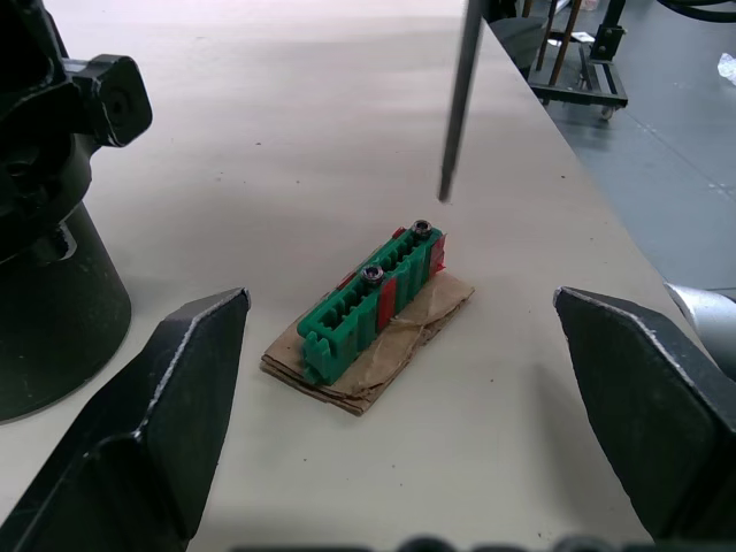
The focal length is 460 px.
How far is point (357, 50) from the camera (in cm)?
27.6
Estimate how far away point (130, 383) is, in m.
0.06
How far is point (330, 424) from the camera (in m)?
0.10
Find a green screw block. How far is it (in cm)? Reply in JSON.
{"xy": [343, 324], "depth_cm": 9.9}
